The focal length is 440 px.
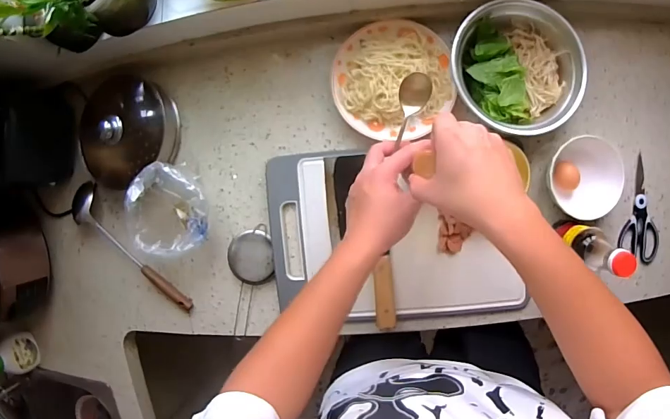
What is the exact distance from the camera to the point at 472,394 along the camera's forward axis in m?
0.420

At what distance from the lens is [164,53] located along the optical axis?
0.749 metres

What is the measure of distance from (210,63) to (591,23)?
709 mm

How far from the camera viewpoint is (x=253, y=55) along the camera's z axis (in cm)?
74.5

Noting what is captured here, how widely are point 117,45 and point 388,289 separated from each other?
665 mm

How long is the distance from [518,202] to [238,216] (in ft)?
1.717

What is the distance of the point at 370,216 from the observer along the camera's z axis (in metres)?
0.480

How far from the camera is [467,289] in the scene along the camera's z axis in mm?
707

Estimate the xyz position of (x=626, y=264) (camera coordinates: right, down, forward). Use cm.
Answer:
(35.0, 7.3, 44.1)

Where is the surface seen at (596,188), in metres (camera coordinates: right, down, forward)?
(0.424, -0.029, 0.620)

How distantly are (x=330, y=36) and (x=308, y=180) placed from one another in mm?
253

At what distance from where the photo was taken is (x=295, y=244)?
29.64 inches

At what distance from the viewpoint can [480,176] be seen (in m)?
0.371

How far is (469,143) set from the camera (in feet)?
1.265

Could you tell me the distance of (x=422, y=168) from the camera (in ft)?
1.508

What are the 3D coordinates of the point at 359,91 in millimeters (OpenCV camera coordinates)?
(38, -188, 678)

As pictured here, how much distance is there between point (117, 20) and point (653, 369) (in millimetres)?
820
